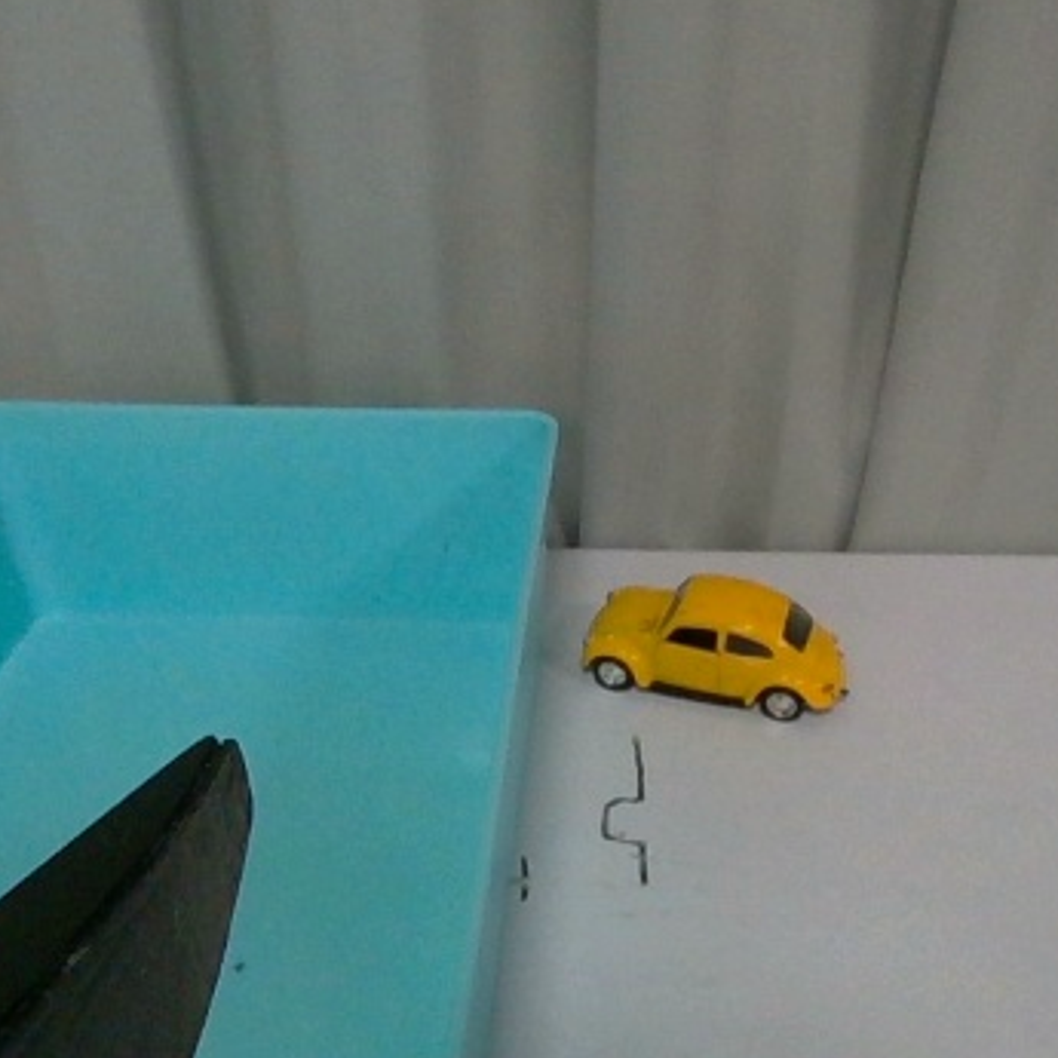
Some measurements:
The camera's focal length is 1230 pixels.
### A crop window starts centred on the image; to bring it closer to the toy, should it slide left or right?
right

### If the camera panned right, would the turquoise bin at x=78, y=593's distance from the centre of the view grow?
yes

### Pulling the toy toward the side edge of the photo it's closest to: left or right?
right

